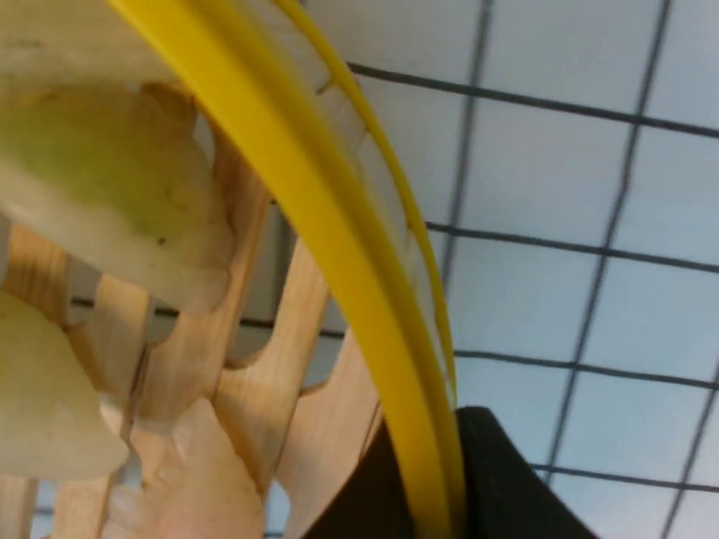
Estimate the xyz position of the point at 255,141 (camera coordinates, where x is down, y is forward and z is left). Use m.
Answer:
(-0.011, 0.060, 0.009)

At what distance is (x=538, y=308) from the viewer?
0.688ft

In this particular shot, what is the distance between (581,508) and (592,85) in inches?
5.75

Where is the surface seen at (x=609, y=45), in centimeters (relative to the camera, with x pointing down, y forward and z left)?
(-6.0, 18.0, -6.7)

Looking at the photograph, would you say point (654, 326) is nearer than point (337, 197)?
No

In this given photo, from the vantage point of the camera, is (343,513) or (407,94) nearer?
(343,513)

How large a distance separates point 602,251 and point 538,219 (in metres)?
0.02

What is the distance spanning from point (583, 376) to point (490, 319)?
0.04 m

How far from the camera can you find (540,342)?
21.4cm

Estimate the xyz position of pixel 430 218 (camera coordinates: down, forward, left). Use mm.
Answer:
(-15, 200, -21)

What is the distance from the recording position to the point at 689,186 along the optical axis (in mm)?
194

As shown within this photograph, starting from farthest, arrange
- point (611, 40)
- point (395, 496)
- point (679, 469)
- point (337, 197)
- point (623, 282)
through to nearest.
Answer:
point (679, 469), point (623, 282), point (611, 40), point (395, 496), point (337, 197)

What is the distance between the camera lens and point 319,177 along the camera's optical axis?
0.06 m

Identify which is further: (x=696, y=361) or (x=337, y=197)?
(x=696, y=361)

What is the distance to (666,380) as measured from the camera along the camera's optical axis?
0.716 ft

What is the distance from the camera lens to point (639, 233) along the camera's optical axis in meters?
0.20

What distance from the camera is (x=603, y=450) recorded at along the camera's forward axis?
0.747 ft

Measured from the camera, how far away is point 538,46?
7.12 inches

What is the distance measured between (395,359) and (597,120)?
0.14 metres

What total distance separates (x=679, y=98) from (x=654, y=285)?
5.7 centimetres

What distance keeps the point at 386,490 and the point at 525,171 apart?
0.425 ft

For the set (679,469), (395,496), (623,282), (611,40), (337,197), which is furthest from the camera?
(679,469)

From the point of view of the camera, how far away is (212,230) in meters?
0.11
